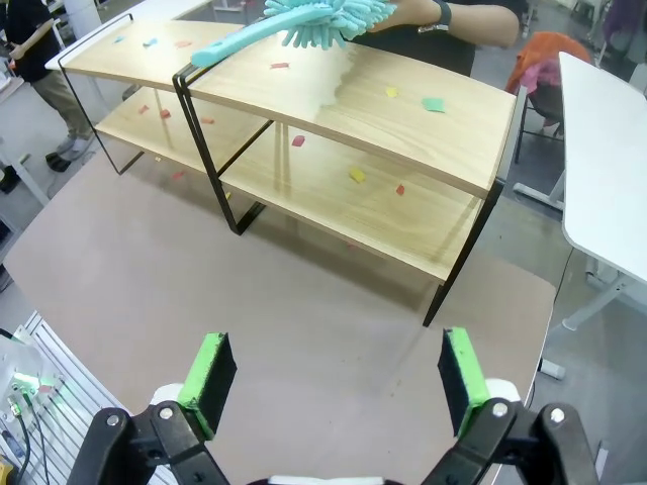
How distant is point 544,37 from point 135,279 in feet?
7.133

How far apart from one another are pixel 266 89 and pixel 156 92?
0.499m

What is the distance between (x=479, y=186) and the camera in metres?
0.322

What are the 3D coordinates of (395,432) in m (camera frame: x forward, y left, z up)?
(0.509, -0.113, -0.284)

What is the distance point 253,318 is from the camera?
62.2 cm

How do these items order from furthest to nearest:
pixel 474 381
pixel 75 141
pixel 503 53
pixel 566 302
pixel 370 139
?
pixel 503 53 > pixel 75 141 > pixel 566 302 > pixel 370 139 > pixel 474 381

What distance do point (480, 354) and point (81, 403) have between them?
0.848 metres

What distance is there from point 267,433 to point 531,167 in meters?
2.135

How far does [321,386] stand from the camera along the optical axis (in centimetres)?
55.6

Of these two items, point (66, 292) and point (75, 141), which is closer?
point (66, 292)

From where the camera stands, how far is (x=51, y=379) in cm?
67.4

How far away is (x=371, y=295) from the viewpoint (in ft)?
2.088

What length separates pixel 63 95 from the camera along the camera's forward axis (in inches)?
62.41

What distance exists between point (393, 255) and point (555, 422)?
0.424m

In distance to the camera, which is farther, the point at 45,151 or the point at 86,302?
the point at 45,151

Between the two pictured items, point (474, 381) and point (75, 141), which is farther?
point (75, 141)

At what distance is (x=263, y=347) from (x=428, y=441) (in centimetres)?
31.1

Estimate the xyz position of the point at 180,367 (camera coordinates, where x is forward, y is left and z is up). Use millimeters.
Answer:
(576, 246, -203)

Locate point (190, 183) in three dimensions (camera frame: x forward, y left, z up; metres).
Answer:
(0.800, 0.307, 0.153)

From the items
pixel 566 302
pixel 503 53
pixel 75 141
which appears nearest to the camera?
pixel 566 302

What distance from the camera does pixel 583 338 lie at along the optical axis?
4.543 feet

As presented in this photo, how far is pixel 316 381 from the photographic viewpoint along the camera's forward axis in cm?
56.1

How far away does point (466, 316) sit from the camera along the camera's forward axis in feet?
1.982
